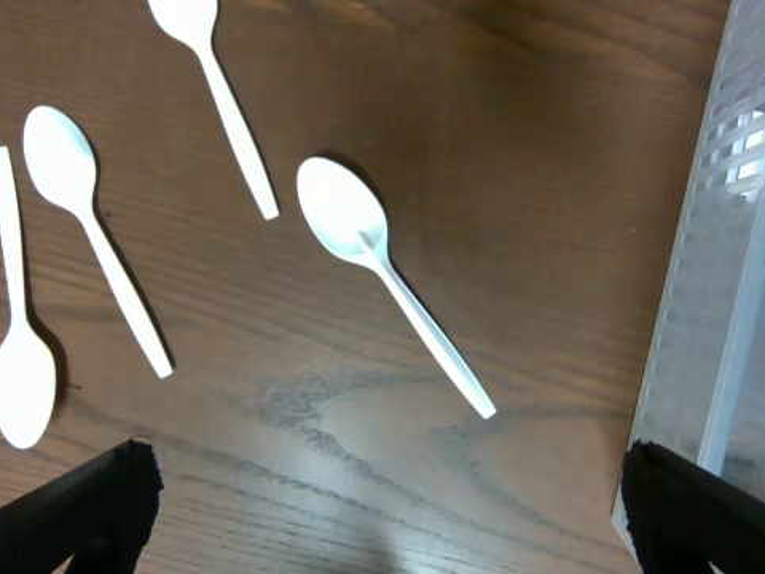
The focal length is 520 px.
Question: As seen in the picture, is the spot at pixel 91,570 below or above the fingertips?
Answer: below

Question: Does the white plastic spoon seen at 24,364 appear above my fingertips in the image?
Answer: yes

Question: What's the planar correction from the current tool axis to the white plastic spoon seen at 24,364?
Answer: left 20.0 centimetres and down 9.1 centimetres

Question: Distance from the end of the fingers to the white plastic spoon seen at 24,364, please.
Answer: about 27.5 centimetres

